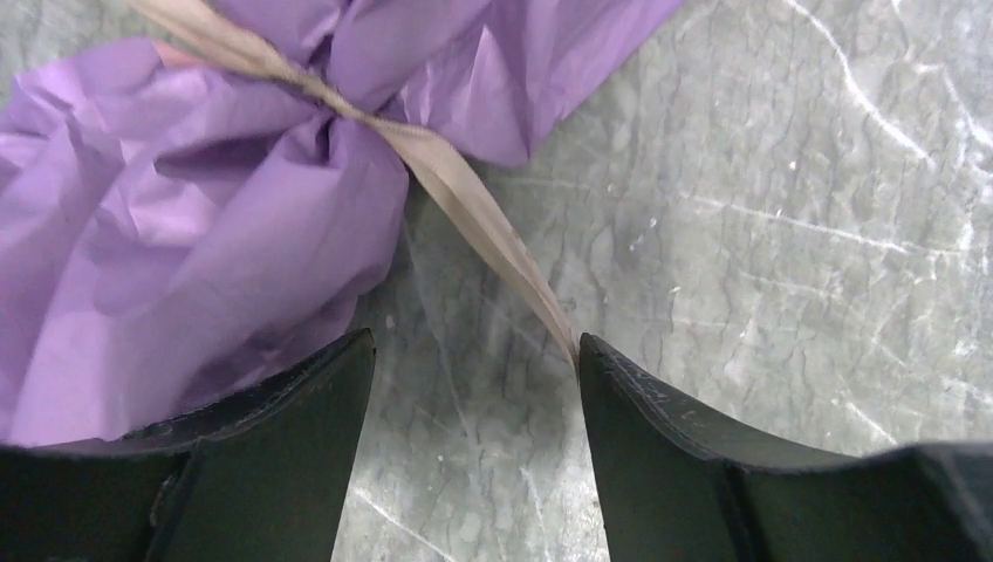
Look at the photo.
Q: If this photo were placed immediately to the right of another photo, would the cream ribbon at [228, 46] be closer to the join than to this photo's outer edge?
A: yes
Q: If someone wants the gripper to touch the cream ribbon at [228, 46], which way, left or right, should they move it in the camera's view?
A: left
